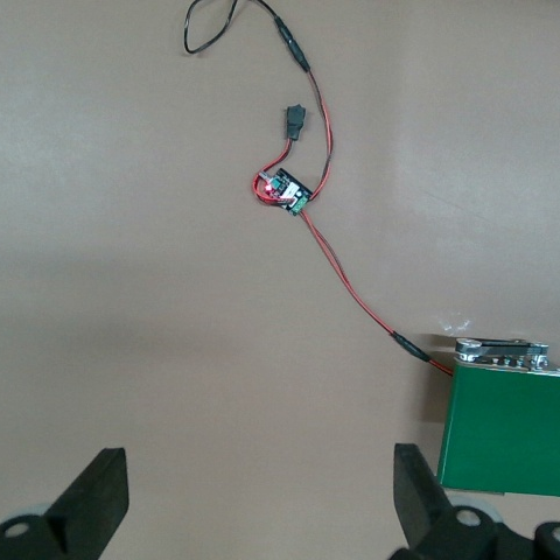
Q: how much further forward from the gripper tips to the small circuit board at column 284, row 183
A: 0.38 metres
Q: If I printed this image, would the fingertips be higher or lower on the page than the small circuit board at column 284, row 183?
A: lower
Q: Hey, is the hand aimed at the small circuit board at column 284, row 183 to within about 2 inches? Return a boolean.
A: false
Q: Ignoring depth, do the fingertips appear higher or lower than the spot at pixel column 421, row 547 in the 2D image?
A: higher
